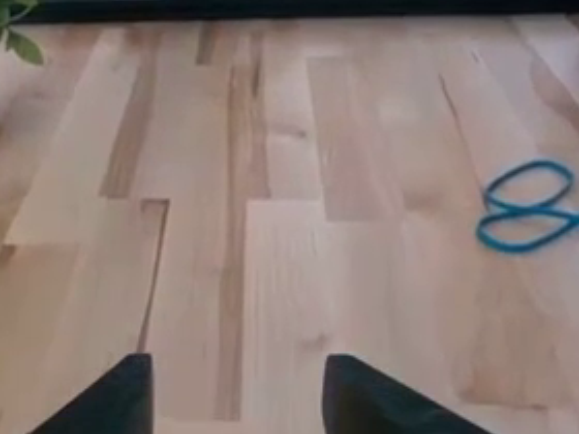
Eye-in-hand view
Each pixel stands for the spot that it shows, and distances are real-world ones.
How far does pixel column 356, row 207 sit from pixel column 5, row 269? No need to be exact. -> 8in.
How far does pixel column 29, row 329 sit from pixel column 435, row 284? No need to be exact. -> 8in.
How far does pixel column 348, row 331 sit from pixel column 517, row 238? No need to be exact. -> 5in.
